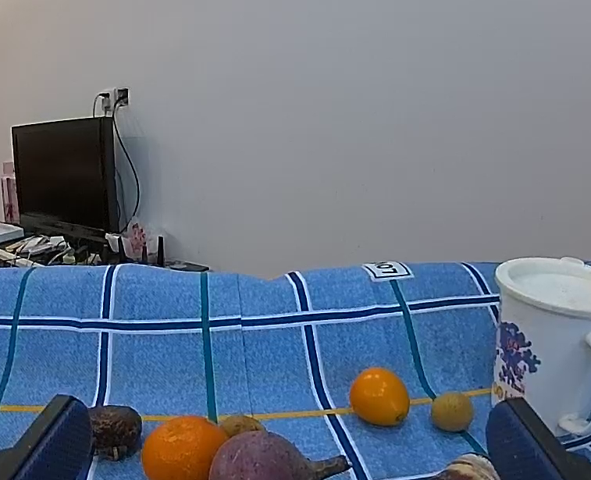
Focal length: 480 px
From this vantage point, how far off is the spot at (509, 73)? 104.6 cm.
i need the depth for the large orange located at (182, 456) 21.2 cm.
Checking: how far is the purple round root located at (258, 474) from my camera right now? 18.3 cm.
